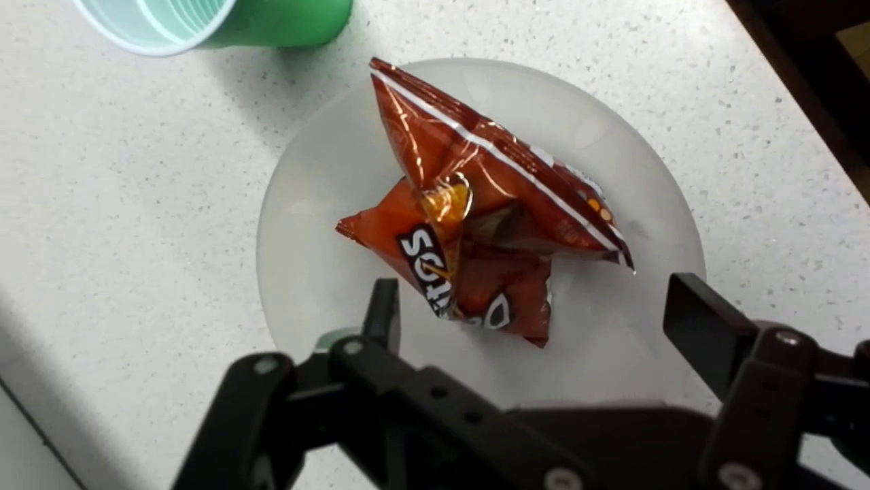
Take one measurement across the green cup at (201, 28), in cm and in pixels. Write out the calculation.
Real size ≈ 12.5 cm
Edges: (96, 28), (342, 28)
Size in pixels = 342 − 96 = 246 px
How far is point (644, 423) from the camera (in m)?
0.09
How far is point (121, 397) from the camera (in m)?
0.43
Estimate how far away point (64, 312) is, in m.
0.42
